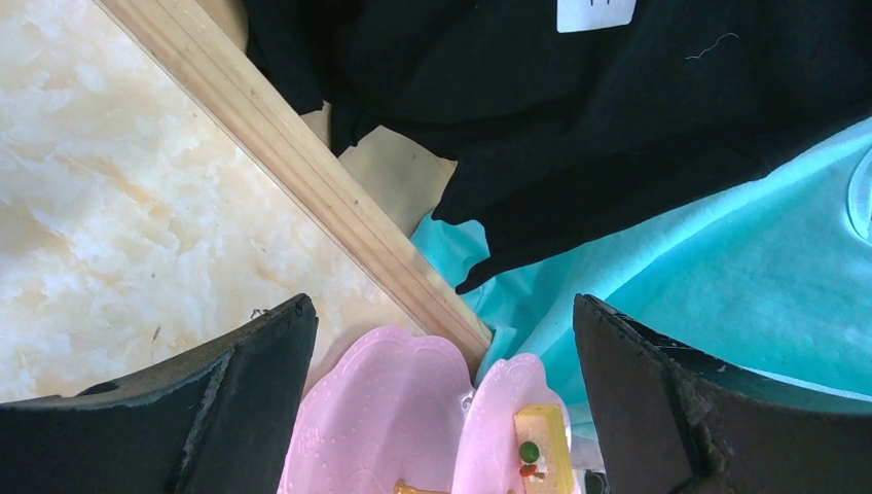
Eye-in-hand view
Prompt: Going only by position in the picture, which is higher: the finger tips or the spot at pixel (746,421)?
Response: The finger tips are higher in the picture.

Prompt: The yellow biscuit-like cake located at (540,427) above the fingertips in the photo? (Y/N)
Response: N.

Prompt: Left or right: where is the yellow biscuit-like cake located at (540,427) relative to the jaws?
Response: Going by the photo, right.

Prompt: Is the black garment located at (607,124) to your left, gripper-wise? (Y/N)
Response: N

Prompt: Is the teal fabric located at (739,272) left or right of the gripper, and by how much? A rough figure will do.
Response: Looks like 24 cm to the right.

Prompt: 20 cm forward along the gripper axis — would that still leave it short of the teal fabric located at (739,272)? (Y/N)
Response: N

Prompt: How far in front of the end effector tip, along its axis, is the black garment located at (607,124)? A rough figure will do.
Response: Roughly 17 cm.

